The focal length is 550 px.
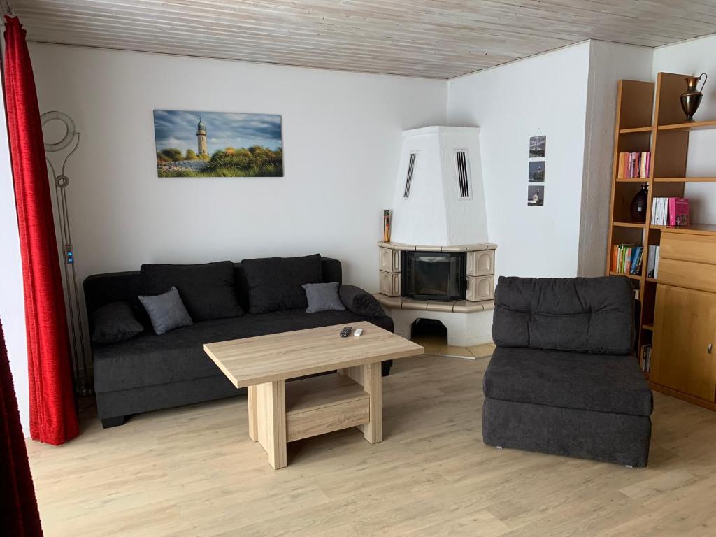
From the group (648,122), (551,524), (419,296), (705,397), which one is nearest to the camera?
(551,524)

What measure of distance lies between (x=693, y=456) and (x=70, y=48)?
4831 millimetres

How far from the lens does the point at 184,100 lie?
4434mm

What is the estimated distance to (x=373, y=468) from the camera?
9.80ft

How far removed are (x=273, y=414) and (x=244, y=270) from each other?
184 centimetres

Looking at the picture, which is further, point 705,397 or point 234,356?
point 705,397

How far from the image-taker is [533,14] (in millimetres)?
3396

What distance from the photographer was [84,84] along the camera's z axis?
13.5 ft

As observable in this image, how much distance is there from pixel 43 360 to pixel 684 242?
410 centimetres

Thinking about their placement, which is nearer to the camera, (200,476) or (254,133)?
(200,476)

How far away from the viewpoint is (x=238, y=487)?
9.23 feet

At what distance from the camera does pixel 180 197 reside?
14.9ft

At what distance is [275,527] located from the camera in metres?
2.48

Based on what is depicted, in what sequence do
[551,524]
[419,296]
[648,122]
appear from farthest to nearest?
[419,296] → [648,122] → [551,524]

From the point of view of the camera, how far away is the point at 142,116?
4.32 meters

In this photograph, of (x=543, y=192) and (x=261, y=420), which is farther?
(x=543, y=192)

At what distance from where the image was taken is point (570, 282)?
3562 millimetres

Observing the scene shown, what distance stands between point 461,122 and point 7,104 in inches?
149

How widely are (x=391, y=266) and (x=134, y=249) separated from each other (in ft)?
7.42

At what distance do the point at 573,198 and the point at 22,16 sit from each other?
3892 millimetres

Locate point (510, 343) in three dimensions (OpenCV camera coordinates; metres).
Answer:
(0.97, 0.48, 3.53)

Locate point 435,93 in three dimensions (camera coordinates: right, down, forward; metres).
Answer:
(0.77, -1.73, 5.48)

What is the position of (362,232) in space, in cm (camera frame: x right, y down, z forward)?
(4, -35, 532)
